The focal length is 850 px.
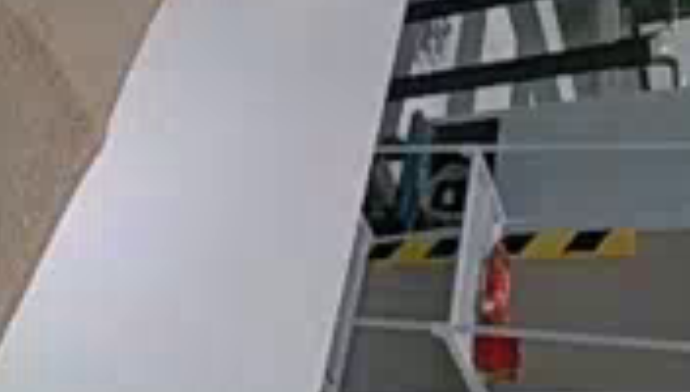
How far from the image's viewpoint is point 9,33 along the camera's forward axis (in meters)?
0.276

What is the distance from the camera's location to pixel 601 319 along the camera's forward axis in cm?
222.7

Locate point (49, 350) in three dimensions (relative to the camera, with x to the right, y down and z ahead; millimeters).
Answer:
(-103, 54, 286)

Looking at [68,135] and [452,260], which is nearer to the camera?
[68,135]

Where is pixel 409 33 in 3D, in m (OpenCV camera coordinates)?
(0.232, -0.625, 3.318)

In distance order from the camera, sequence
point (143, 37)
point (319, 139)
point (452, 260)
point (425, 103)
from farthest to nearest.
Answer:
point (425, 103) > point (452, 260) > point (319, 139) > point (143, 37)

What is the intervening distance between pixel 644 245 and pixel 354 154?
192.8 centimetres

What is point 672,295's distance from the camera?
2208 mm

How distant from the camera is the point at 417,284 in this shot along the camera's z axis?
2.465m

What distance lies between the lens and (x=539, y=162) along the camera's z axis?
2.609 m

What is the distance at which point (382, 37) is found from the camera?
62.4cm

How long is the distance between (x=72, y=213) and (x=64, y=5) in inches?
3.06

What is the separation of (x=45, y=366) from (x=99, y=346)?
3.1 cm

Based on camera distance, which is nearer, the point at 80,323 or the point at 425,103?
the point at 80,323

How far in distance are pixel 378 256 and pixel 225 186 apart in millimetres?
2182

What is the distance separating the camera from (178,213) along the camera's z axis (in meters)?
0.369

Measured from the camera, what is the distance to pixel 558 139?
2710 millimetres

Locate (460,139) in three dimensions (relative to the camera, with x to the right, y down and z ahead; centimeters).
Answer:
(35.7, -18.6, 283.2)

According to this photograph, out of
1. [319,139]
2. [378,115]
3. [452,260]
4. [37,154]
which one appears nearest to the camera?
[37,154]

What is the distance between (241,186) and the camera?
42.0 cm

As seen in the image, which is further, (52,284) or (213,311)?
(213,311)

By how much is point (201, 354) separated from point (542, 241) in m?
2.149

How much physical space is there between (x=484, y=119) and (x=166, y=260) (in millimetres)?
2591
